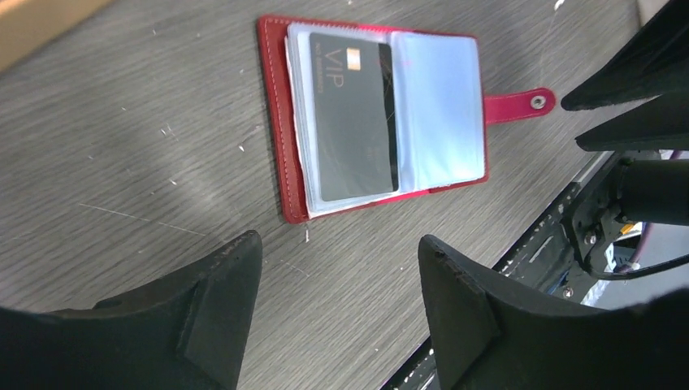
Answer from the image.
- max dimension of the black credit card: 3.4 inches.
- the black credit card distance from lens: 7.4 inches.
